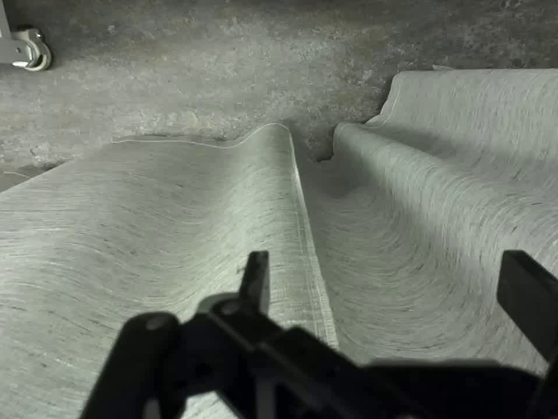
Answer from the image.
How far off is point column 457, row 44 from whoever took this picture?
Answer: 1.21 meters
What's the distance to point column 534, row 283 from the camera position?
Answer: 0.13 meters
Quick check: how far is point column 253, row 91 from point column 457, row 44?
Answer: 0.61 meters
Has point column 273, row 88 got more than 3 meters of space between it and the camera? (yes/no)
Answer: No
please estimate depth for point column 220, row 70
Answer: 1.24 meters
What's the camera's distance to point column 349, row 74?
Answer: 1.24 meters
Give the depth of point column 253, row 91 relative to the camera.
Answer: 1.25 meters
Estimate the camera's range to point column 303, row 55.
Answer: 1.22 meters
